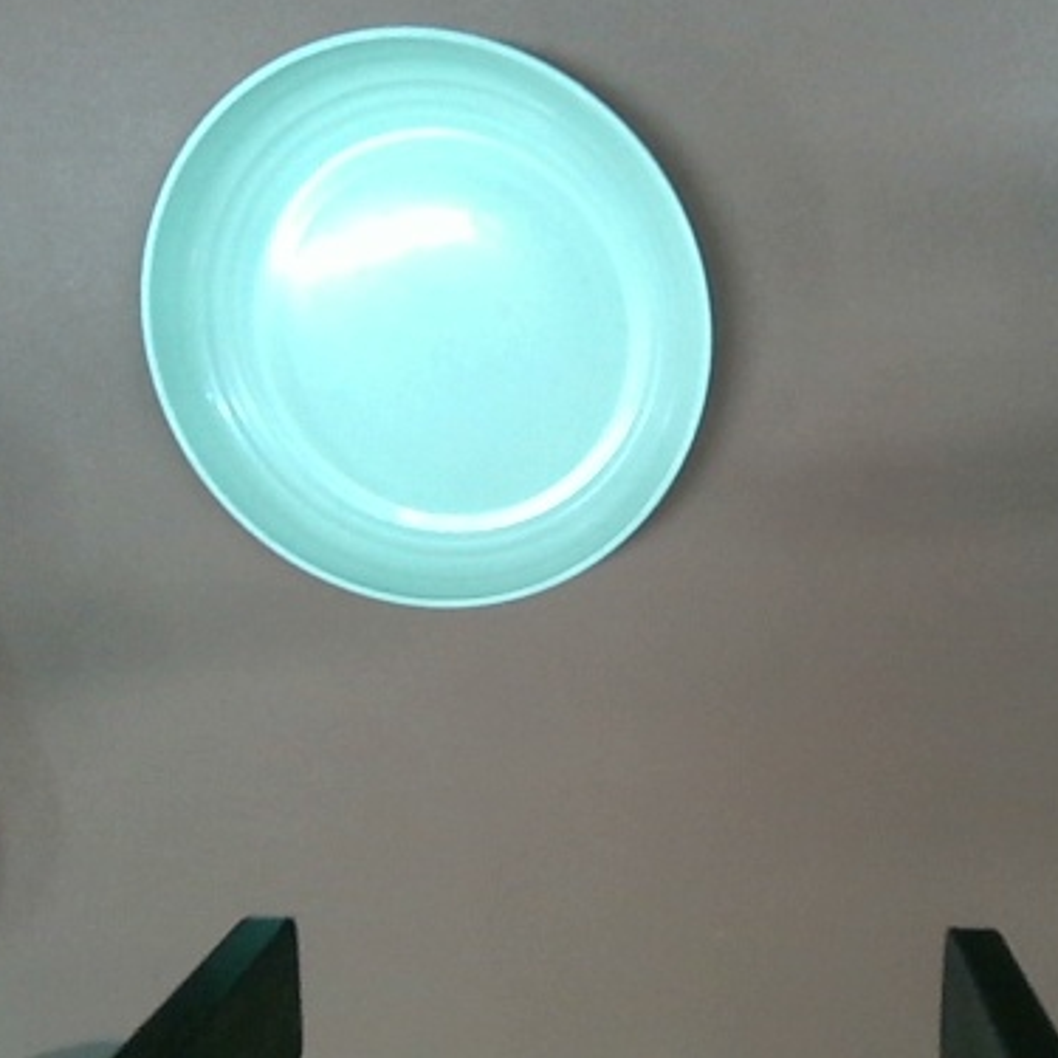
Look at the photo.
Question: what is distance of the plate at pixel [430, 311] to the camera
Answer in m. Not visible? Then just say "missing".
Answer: 0.400

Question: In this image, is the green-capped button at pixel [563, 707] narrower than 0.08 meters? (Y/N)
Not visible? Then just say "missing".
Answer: missing

